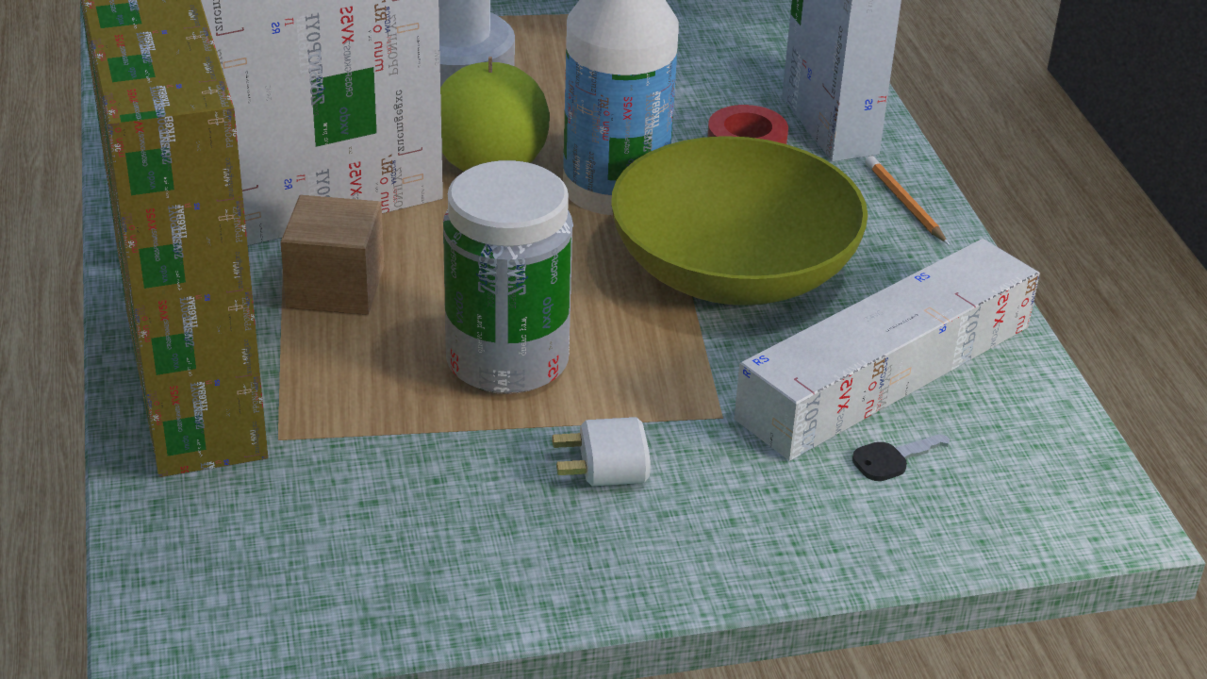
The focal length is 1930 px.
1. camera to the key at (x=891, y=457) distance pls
1.033m
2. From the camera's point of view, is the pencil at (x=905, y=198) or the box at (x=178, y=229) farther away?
The pencil
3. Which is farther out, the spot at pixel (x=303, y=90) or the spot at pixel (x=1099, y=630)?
The spot at pixel (x=1099, y=630)
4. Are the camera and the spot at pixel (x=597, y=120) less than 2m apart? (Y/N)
Y
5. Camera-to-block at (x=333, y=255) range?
1.098m
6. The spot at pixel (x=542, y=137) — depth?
1.222m
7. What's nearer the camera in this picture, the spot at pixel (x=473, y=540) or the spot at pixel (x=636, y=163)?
The spot at pixel (x=473, y=540)
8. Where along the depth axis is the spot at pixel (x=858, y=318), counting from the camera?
1.068m
